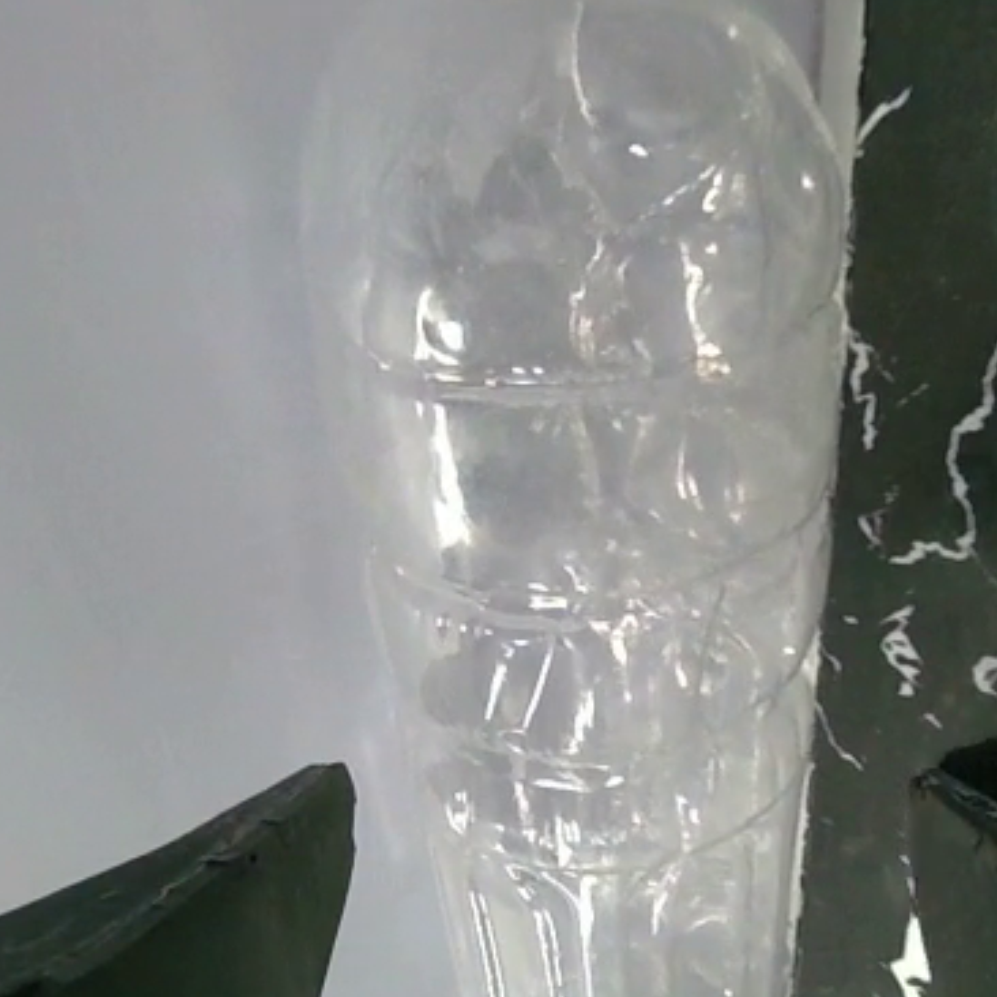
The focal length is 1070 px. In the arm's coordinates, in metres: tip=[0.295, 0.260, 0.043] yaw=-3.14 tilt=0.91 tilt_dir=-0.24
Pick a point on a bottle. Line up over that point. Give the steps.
Bottle: pixel (573, 189)
Where the gripper would land: (726, 729)
Offset right in the picture ~ -0.021 m
Offset up in the picture ~ 0.074 m
Picture right, in the arm's axes = (cos(yaw), sin(yaw)) = (cos(-3.14), sin(-3.14)) = (-1.000, -0.002)
Picture up, in the arm's axes = (-sin(yaw), cos(yaw)) = (0.002, -1.000)
Move = offset right * picture right + offset up * picture up = -0.021 * (-1.000, -0.002) + 0.074 * (0.002, -1.000) = (0.021, -0.074) m
New position = tip + move = (0.295, 0.260) + (0.021, -0.074) = (0.316, 0.186) m
Length of the move = sqrt(0.021**2 + (-0.074)**2) = 0.077 m
Already lined up (within 0.02 m)? 0.077 >= 0.02, so no
